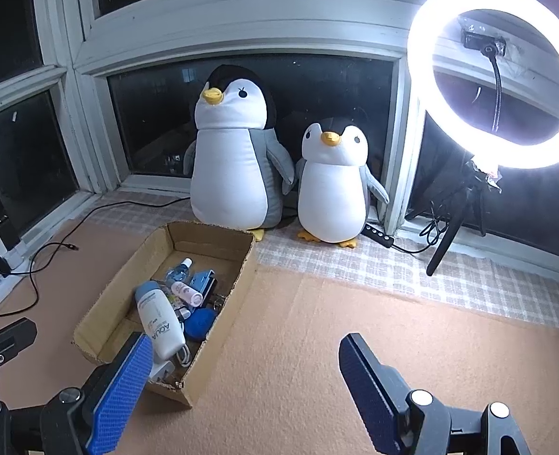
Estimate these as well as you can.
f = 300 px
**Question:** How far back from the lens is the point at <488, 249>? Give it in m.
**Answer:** About 0.509 metres.

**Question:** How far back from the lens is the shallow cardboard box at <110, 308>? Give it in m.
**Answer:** About 0.351 metres.

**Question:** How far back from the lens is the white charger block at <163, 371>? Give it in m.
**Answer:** About 0.296 metres.

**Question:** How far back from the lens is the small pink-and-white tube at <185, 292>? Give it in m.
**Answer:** About 0.374 metres.

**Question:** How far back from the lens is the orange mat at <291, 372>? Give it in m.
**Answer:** About 0.328 metres.

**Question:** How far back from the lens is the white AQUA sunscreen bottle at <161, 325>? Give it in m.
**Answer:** About 0.322 metres.

